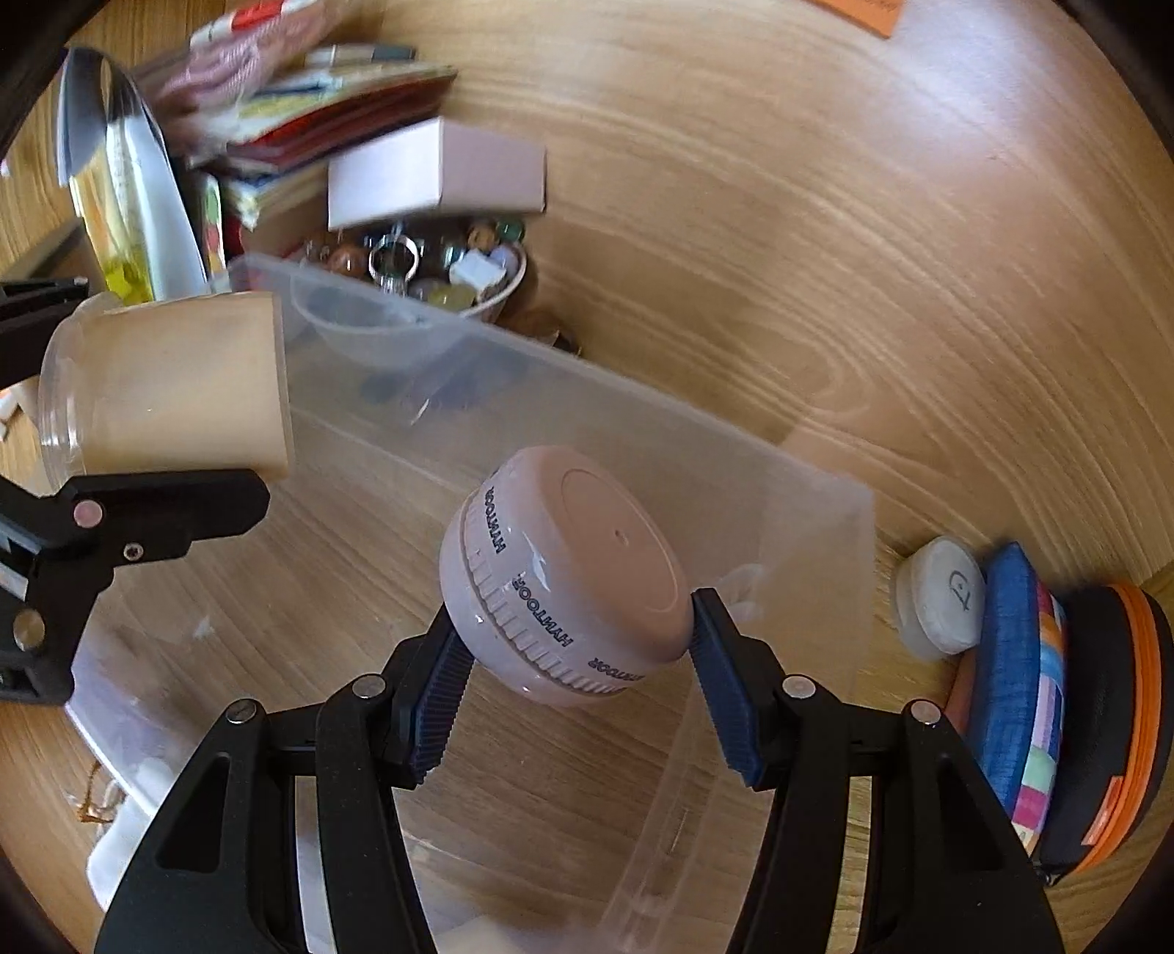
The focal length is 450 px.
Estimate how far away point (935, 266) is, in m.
0.119
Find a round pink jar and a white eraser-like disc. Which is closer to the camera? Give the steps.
Round pink jar: pixel (573, 580), depth ≈ 8.2 cm
White eraser-like disc: pixel (943, 595), depth ≈ 17.0 cm
Comparison: 8.2 < 17.0
Closer: round pink jar
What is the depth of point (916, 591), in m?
0.179
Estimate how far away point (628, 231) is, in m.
0.179
